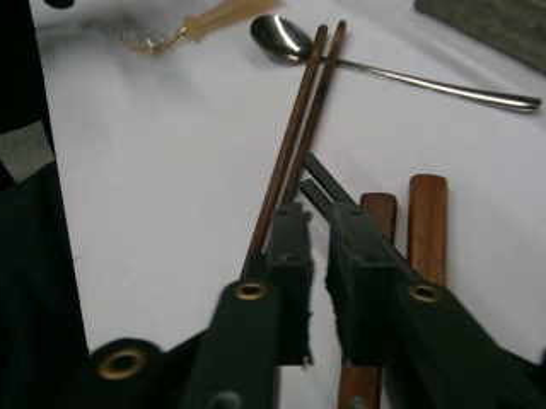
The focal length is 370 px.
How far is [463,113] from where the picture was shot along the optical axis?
194 millimetres

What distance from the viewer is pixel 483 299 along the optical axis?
13.6 cm

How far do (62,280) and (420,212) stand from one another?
24.3cm

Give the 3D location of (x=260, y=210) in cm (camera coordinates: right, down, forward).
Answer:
(-0.6, 0.3, 17.9)

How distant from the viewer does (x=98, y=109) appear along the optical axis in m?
0.267

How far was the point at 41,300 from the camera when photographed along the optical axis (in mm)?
255

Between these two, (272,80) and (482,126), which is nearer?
(482,126)

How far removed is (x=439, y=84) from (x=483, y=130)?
0.135ft

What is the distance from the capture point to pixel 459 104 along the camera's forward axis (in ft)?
0.651

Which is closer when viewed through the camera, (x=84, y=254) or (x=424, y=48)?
(x=84, y=254)

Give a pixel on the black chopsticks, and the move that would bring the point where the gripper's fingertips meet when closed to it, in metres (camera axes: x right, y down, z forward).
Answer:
(326,188), offset (0.015, -0.014, 0.064)

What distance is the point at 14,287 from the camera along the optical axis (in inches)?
10.32

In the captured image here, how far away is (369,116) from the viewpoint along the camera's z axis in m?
0.207

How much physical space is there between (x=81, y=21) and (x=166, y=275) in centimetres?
32.8

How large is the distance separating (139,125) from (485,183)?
0.206 meters

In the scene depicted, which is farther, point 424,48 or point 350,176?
point 424,48

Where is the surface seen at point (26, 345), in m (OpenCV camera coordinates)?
(-0.158, 0.090, 0.239)

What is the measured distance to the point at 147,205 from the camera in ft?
0.658
